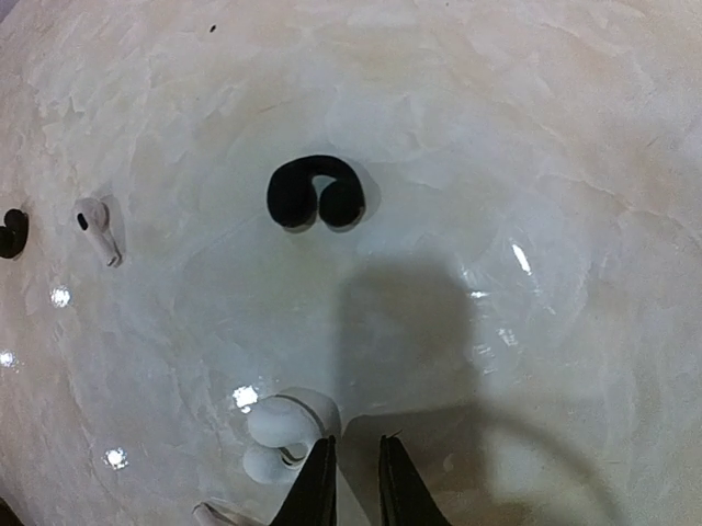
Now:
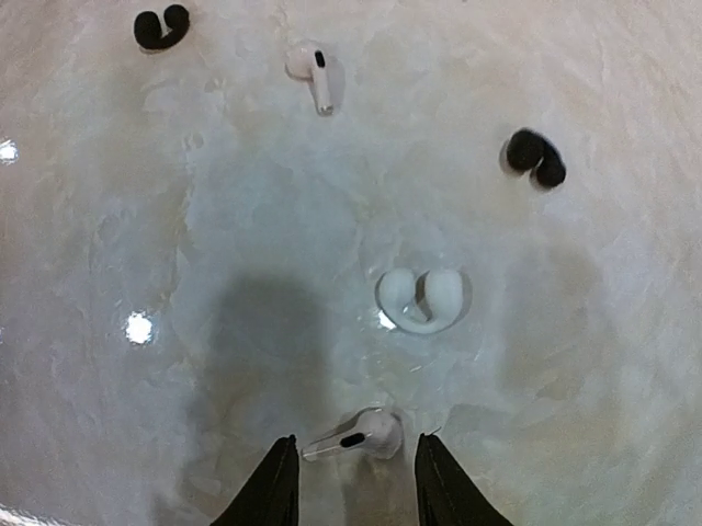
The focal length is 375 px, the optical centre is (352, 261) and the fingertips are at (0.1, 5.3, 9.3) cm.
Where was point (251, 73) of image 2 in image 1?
[68, 248]
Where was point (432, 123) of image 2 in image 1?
[199, 219]
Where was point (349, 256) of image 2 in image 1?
[175, 401]
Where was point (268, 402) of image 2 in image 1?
out of view
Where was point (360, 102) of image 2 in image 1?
[137, 233]
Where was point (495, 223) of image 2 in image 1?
[295, 306]
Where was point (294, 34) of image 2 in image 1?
[83, 187]
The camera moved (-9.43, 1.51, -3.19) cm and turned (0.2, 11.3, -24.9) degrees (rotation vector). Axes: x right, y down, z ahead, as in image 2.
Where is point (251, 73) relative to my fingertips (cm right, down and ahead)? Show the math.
Same point in image 1: (68, 248)
Lens distortion: too large to triangulate
Estimated depth ≈ 14.0 cm
Right of the camera ≈ -4.2 cm
Down from the camera ≈ -7.9 cm
From the fingertips = (right, down, depth) - fingertips = (-4.2, -7.9, 14.0) - (0.1, 5.3, 9.3) = (-4.3, -13.2, 4.7) cm
Between the fingers? no
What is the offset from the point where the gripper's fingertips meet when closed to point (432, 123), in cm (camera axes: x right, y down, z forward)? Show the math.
Same point in image 1: (199, 219)
Lens distortion: small
Corrected for the turn = (199, 219) rotated by (-0.2, -11.3, 24.9) degrees = (143, 133)
Parallax in x = 143 - 432 = -289 px
Pixels from centre = 143 - 352 = -209 px
Depth = (focal length · move right - pixels from centre · move ahead) / parallax = (375 · (-9.43) - (-209) · (-3.19)) / (-289) = (-3536.25 - 666.71) / (-289) = -4202.96 / (-289) = 14.5 cm
Right of the camera ≈ 3.3 cm
Down from the camera ≈ -5.7 cm
From the fingertips = (right, down, depth) - fingertips = (3.3, -5.7, 14.5) - (0.1, 5.3, 9.3) = (3.2, -11.0, 5.2) cm
Between the fingers? no
